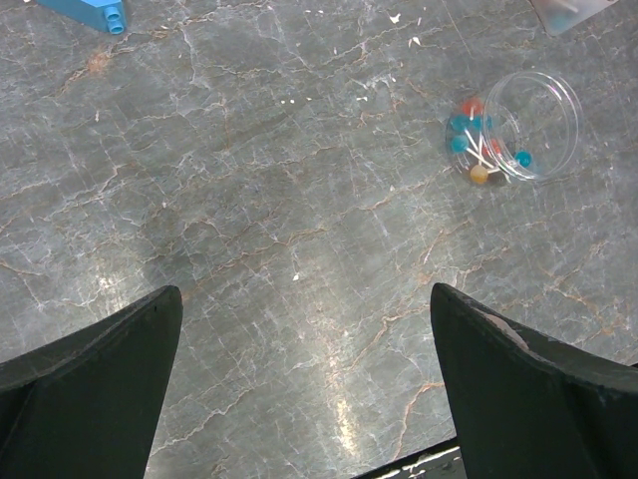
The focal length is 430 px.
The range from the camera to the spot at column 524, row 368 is 3.3 in.
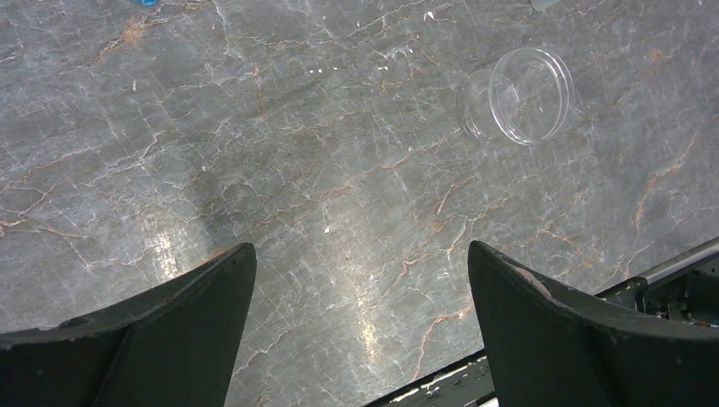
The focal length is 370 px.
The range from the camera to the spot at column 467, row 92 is 14.1 in.
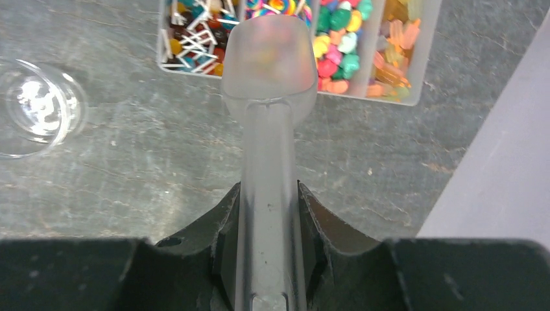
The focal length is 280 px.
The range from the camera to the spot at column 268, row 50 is 6.3 in.
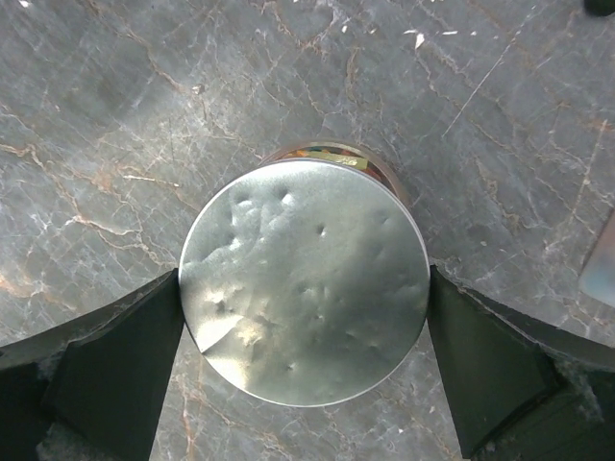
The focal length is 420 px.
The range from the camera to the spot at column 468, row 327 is 4.3 in.
